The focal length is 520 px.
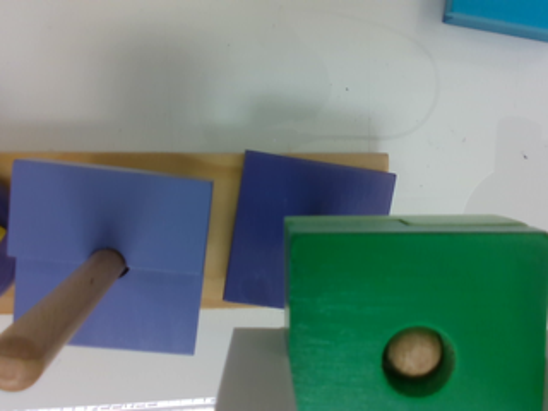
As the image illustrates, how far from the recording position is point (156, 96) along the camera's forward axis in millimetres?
291

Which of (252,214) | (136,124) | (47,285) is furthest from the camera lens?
(136,124)

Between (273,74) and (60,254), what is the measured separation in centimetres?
15.1

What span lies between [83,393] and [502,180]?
0.890 feet

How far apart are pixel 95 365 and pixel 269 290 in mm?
113

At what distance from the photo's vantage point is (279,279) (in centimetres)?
27.1

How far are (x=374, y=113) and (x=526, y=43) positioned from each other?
9.6 centimetres

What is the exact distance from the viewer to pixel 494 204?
1.022 ft

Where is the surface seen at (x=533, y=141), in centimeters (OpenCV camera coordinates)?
(15.1, -3.7, 30.9)

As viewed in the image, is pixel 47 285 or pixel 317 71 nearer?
pixel 47 285

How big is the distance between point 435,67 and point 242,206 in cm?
13.7

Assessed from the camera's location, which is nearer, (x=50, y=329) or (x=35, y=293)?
(x=50, y=329)

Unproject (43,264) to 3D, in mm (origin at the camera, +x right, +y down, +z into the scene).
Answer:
(-91, 24, 209)

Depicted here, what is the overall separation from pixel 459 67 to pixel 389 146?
59 millimetres

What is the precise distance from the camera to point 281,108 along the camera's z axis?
296 millimetres

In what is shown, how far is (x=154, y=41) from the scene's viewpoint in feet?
0.944

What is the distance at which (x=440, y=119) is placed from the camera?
30.4 cm

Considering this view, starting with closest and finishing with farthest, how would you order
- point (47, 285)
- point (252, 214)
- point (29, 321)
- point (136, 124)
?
point (29, 321) < point (47, 285) < point (252, 214) < point (136, 124)

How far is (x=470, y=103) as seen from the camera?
30.4 centimetres

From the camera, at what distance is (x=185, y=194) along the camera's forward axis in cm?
21.0

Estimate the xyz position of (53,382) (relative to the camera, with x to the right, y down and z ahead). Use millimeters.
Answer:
(-125, 101, 299)

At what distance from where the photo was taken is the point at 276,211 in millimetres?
268
